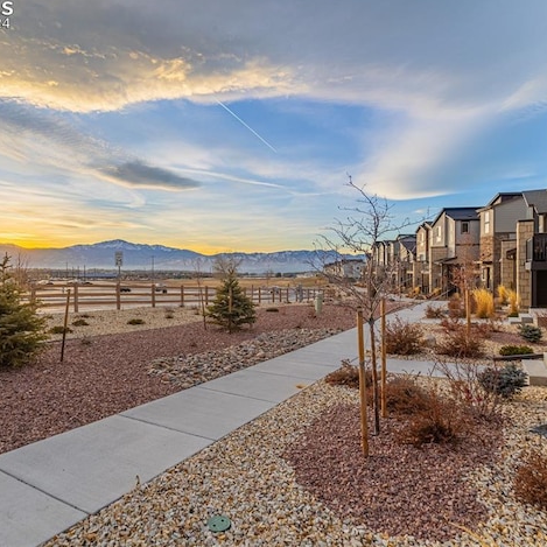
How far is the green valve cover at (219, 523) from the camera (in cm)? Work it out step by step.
Endpoints: (207, 523), (231, 523)
Physical size ≈ 17.2 cm
Size in pixels = 231 - 207 = 24 px
Focal length ≈ 390 px
Depth = focal length × physical size / size in pixels = 390 × 17.2 / 24 = 279.5 cm
